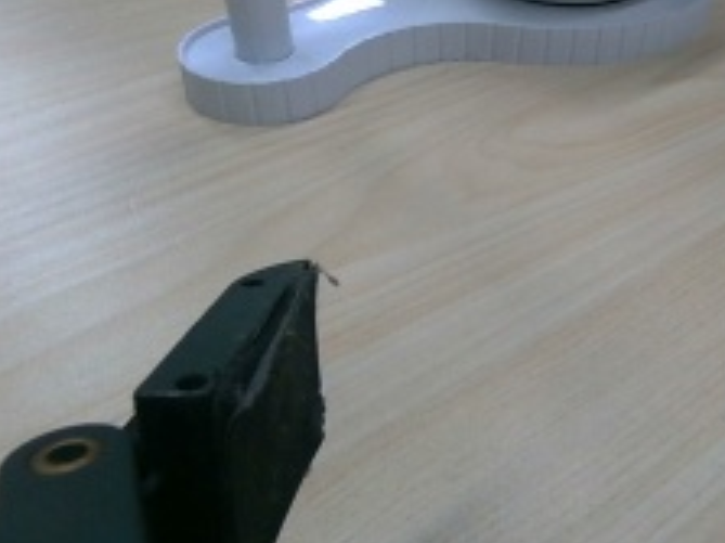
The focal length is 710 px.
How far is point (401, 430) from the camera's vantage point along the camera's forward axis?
15.0 centimetres

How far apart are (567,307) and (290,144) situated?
0.351 ft

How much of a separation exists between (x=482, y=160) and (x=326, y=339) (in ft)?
0.28

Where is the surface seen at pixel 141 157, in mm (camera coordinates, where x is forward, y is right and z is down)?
(230, -67, -35)

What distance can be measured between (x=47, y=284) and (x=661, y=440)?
15.2cm

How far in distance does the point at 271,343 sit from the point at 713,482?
0.10 meters

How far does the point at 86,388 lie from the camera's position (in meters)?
0.17

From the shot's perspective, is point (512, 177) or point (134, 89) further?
point (134, 89)

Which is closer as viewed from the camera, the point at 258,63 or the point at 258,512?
the point at 258,512

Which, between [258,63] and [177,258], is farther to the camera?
[258,63]

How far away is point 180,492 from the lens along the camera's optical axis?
7.1 centimetres

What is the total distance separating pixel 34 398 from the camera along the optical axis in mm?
164

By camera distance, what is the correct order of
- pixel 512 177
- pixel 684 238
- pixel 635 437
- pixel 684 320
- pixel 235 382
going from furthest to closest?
1. pixel 512 177
2. pixel 684 238
3. pixel 684 320
4. pixel 635 437
5. pixel 235 382

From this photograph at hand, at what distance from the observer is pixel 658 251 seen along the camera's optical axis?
0.605 feet

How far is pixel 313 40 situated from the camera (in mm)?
255

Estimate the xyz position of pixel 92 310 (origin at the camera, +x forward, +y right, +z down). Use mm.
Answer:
(183, -64, 9)

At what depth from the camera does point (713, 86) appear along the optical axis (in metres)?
0.25

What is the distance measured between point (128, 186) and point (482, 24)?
13.8 cm

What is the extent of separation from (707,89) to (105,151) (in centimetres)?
21.1

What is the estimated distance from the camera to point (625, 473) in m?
0.14

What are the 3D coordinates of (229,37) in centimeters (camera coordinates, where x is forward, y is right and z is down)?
(26.2, -4.7, -8.4)

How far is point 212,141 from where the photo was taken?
0.23 metres

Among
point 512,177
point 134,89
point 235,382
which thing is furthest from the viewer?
point 134,89
